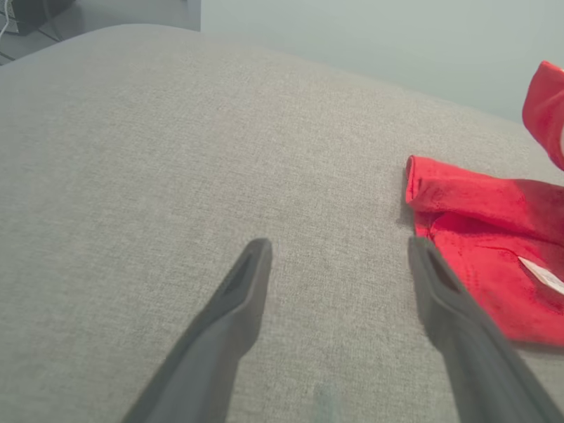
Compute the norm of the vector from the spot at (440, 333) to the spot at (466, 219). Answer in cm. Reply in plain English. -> Just about 16.0 cm.
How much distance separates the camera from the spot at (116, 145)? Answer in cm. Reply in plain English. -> 24.8 cm from the camera.
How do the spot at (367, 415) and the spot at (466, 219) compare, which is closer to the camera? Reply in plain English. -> The spot at (367, 415) is closer.
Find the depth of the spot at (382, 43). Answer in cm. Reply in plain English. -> That's 63.9 cm.
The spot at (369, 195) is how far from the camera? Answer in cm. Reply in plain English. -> I'd say 24.1 cm.
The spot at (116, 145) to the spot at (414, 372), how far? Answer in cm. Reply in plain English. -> ~22.9 cm
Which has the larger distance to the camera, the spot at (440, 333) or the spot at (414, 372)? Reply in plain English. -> It would be the spot at (414, 372).
